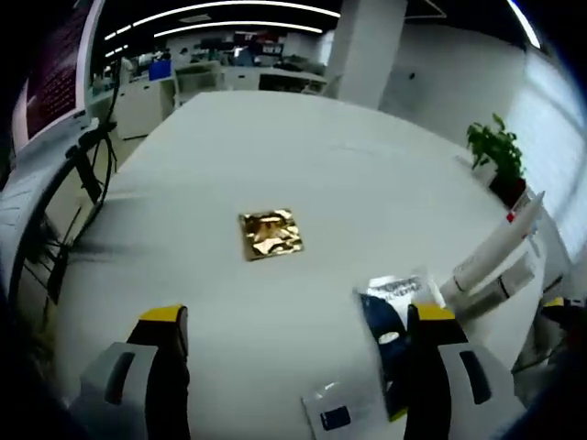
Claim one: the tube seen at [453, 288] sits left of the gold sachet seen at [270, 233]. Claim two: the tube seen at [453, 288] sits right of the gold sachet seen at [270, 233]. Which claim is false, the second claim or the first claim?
The first claim.
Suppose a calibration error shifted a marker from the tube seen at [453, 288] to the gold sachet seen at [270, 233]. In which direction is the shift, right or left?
Left.
